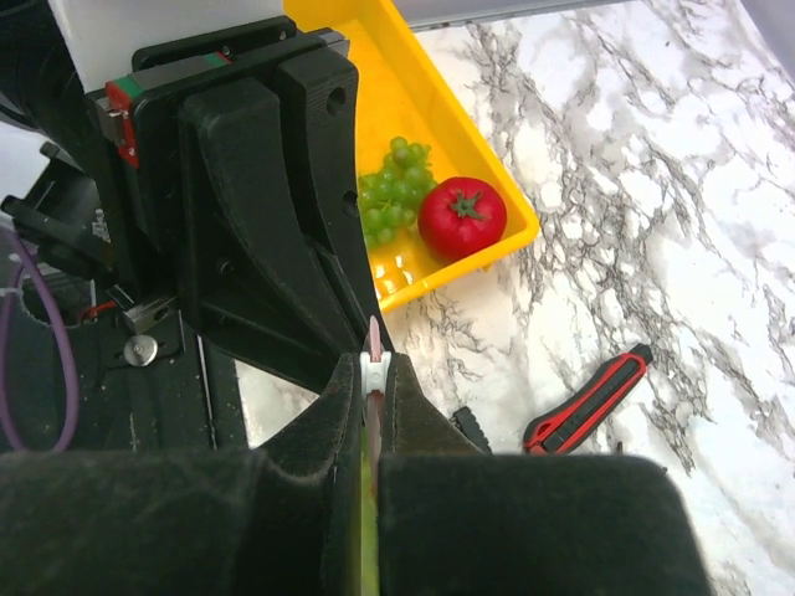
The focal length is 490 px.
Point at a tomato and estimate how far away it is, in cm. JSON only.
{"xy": [462, 217], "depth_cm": 43.2}
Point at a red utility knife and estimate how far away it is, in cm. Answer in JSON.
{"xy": [559, 431], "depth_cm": 42.4}
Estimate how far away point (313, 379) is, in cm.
18.0
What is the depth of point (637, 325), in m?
0.479
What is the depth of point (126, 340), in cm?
44.0
